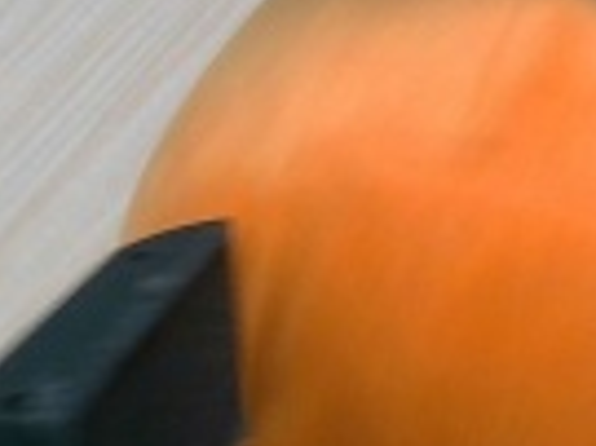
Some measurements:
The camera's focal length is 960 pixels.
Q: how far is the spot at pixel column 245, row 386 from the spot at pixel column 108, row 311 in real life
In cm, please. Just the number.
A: 2
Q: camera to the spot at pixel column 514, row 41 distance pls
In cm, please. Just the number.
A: 10
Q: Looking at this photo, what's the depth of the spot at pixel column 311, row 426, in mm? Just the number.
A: 91
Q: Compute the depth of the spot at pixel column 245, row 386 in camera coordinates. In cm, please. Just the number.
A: 9
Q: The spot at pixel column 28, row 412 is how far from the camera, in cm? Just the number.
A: 7
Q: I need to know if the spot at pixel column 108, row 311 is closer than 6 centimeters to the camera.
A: No.
